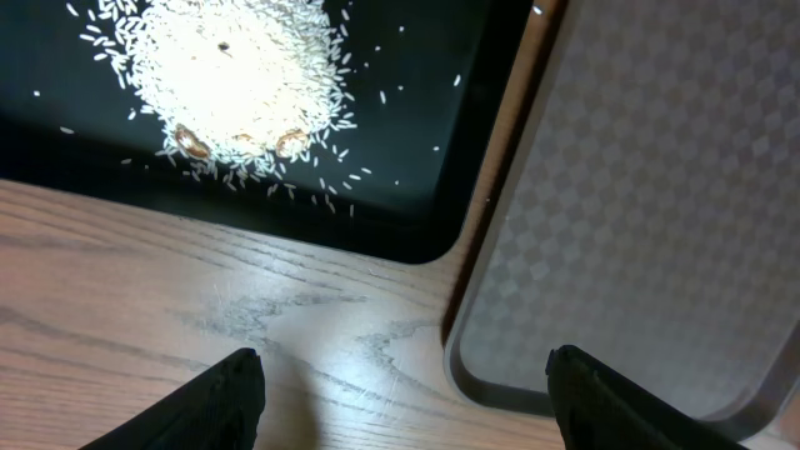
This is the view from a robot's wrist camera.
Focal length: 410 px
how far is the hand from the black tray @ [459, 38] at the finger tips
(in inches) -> Looks like 7.8 inches.
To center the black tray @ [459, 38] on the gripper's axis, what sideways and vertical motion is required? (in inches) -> Go 1.3 inches to the right and 2.6 inches up.
